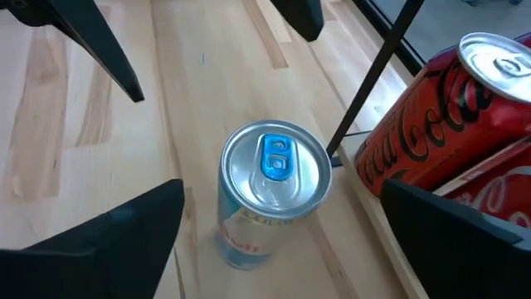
In the wrist camera image, which vertical direction is the slim blue-and-silver can at <275, 169> from the Coca-Cola can at <458, 115>? Reply with down or up.

Down.

To get the Coca-Cola can at <458, 115> to the horizontal middle of the wrist-camera image, which way does it need to be moved sideways?

Left.

Along the horizontal axis of the image, is the Coca-Cola can at <458, 115> left or right of the slim blue-and-silver can at <275, 169>?

Right.

Does a forward translation of 2 in carry the gripper's fingertips past the point level with the slim blue-and-silver can at <275, 169>?

Yes.

